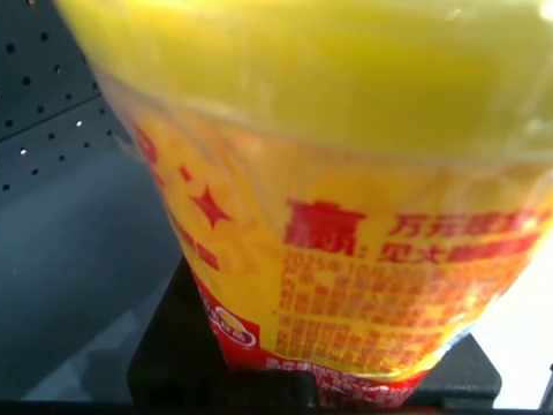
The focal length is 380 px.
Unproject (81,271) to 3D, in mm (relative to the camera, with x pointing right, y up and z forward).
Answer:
(-142, -46, 265)

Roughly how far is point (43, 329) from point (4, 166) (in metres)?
0.14

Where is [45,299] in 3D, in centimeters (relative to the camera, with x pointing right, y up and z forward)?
(-15.8, -6.2, 24.7)

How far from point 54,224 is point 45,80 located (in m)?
0.11

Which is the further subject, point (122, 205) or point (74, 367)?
point (122, 205)

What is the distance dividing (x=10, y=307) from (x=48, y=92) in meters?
0.16

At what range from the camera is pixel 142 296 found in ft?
0.83

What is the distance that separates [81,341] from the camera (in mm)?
229

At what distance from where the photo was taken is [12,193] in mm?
295

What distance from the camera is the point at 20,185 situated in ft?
0.97

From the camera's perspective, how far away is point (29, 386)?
0.684 feet

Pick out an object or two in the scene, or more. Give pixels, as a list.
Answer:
- held can (353, 231)

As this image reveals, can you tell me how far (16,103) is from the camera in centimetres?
26.9

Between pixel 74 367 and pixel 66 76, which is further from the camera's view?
pixel 66 76

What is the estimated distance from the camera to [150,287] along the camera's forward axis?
10.25 inches

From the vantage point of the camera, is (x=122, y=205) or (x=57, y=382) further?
(x=122, y=205)

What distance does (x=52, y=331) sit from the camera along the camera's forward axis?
23.2 centimetres

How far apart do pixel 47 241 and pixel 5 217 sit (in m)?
0.05
